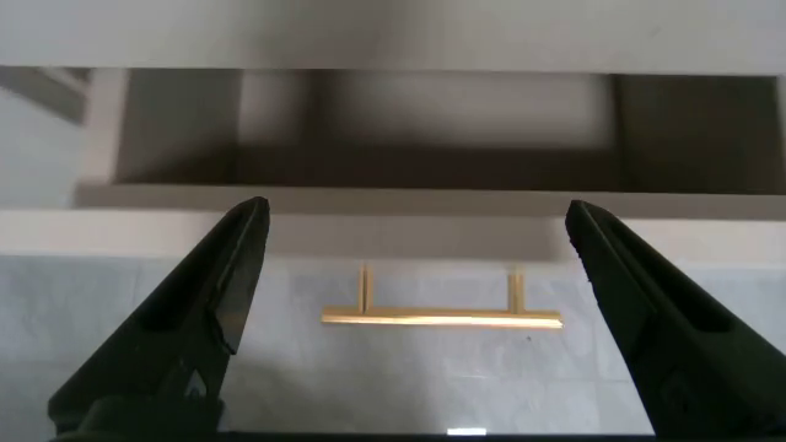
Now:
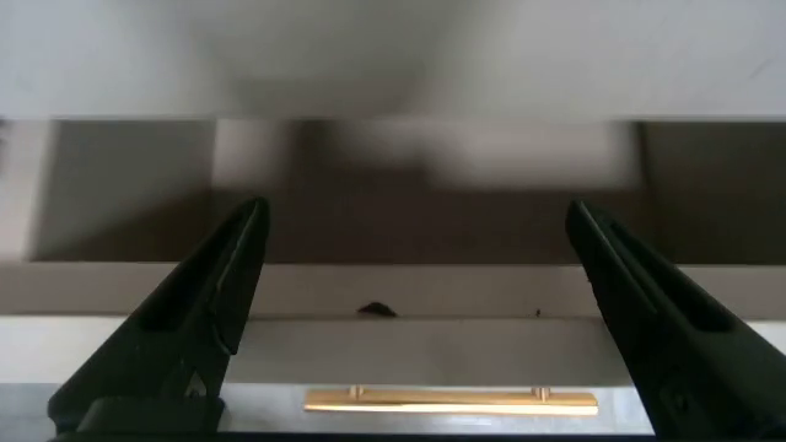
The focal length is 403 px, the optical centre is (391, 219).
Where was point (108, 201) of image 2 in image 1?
[161, 144]
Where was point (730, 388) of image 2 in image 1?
on the gripper
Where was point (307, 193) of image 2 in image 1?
[322, 148]
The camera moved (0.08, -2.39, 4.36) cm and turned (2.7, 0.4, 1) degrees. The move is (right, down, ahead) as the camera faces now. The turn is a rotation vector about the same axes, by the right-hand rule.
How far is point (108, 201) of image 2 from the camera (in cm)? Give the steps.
In image 1: (161, 144)
Lens distortion: small
With the camera's turn undone = (161, 144) rotated by (-2.7, -0.4, -1) degrees = (158, 167)
Shift in x = 158 − 108 = 50 px
Pixels from centre = 158 − 391 = -233 px
Depth = (focal length × move right − pixels from centre × move ahead) ÷ shift = (403 × 0.08 − (-233) × 4.36) ÷ 50 = (32.24 − (-1015.88)) ÷ 50 = 1048.12 ÷ 50 = 21.0 cm
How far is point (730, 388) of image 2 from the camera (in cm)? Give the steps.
In image 1: it moves with the camera, so can't triangulate
Depth ≈ 6.6 cm
